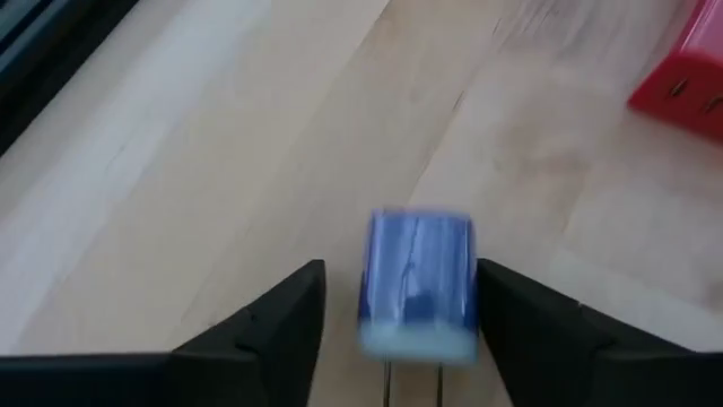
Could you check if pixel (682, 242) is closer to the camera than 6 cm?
no
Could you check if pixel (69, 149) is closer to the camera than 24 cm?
yes
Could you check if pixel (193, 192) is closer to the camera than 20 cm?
yes
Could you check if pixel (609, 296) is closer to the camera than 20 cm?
yes
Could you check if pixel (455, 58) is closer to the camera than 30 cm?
yes
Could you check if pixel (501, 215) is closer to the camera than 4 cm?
no
